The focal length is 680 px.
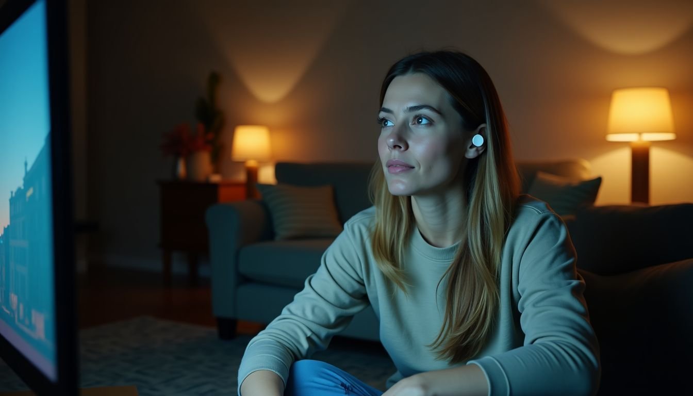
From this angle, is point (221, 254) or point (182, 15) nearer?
point (221, 254)

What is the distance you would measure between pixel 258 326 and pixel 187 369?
911mm

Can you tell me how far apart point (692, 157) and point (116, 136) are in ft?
14.9

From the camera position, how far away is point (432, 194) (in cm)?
133

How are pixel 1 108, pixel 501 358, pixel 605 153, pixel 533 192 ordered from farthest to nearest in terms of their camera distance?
pixel 605 153 > pixel 533 192 > pixel 501 358 > pixel 1 108

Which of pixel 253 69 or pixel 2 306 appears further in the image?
pixel 253 69

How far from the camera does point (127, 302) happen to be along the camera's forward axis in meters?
4.29

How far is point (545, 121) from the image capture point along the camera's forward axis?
13.1ft

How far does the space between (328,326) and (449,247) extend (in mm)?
285

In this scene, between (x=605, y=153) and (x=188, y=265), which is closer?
(x=605, y=153)

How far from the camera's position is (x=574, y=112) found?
3893 millimetres

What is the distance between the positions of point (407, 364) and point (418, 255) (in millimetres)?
219

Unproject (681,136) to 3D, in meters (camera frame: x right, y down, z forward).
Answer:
(1.77, -0.33, 3.59)

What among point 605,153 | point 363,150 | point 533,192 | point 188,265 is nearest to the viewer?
point 533,192

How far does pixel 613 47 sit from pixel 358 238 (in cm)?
292

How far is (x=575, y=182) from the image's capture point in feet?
10.1

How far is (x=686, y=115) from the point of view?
11.6ft

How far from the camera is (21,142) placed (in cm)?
68

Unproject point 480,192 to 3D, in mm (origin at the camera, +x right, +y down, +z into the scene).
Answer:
(260, -10, 1313)

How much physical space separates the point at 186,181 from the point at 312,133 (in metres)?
0.98

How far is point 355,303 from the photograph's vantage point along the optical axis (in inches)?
55.0

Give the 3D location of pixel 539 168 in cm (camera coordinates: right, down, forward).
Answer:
(97, -15, 341)

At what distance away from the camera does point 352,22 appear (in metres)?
4.66
